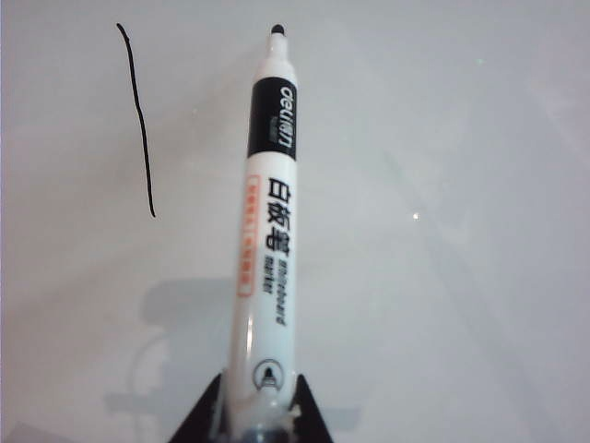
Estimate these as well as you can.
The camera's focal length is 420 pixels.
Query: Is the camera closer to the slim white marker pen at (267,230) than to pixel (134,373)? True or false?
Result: true
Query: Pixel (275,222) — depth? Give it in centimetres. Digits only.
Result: 10.9
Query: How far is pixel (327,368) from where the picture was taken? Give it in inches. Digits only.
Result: 11.0
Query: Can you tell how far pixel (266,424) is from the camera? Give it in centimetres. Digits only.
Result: 8.5
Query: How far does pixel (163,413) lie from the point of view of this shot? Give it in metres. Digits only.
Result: 0.357
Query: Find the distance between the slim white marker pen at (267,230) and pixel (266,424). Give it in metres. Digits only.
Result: 0.044
